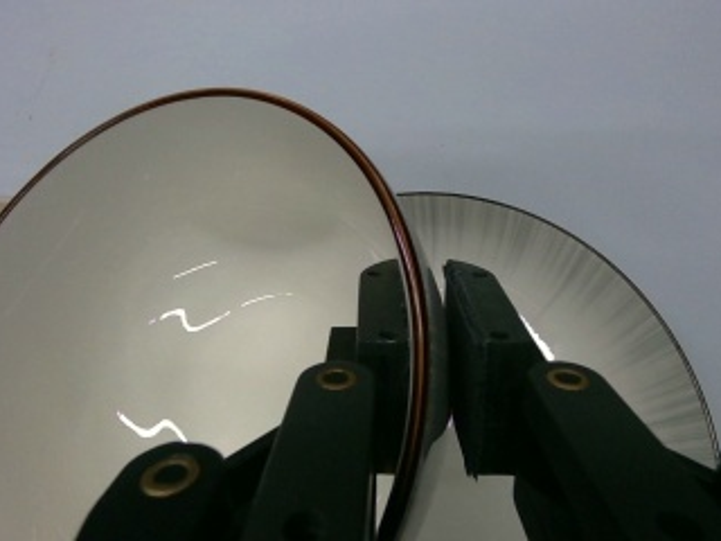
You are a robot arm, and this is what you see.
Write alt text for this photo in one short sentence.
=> A dark gripper holds a white dish by its brown rim, with another pale dish behind it.
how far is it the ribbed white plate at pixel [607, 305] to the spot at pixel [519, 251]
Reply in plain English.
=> Measured in 3D, the distance from the ribbed white plate at pixel [607, 305] to the spot at pixel [519, 251] is 0.035 meters.
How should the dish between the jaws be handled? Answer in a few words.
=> Grip the rim gently but firmly.
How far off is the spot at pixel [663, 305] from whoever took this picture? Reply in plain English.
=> Measured from the camera, the spot at pixel [663, 305] is 0.175 meters away.
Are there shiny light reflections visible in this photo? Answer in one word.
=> Yes
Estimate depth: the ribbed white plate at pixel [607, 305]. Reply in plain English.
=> The ribbed white plate at pixel [607, 305] is at a depth of 0.157 meters.
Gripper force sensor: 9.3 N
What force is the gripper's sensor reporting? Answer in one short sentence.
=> The gripper's force sensor reads 9.3 N.
